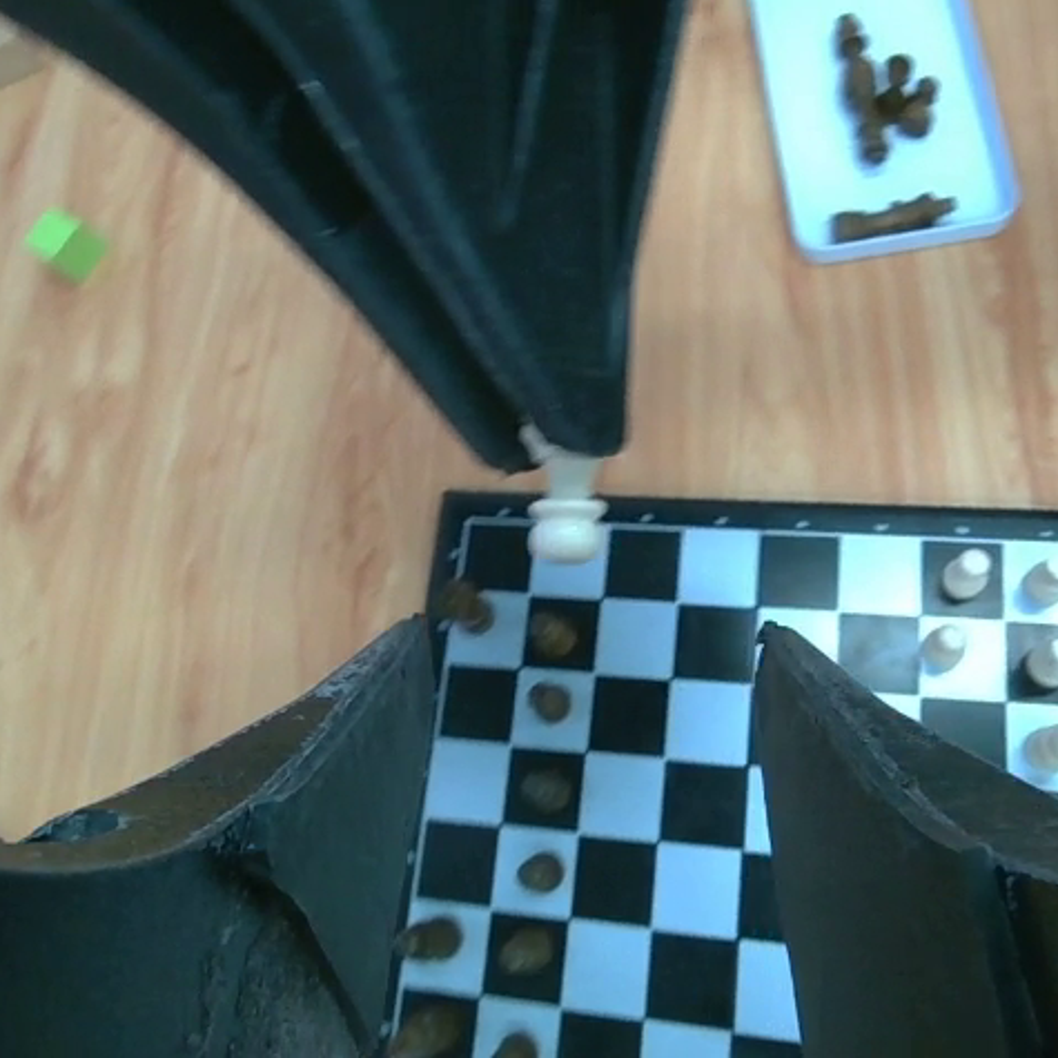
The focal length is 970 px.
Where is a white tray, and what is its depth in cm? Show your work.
Location: (811, 112)
Edges: (774, 130), (991, 91)
Size in the image = √((991 - 774)² + (130 - 91)²) = 220 px
Actual size ≈ 10.3 cm
Distance = focal length · actual size / size in the image = 970 · 10.3 / 220 = 45.4 cm
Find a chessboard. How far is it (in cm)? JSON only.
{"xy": [589, 947], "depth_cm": 36.3}
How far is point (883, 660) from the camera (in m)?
0.376
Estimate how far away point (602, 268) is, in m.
0.146
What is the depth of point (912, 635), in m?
0.377
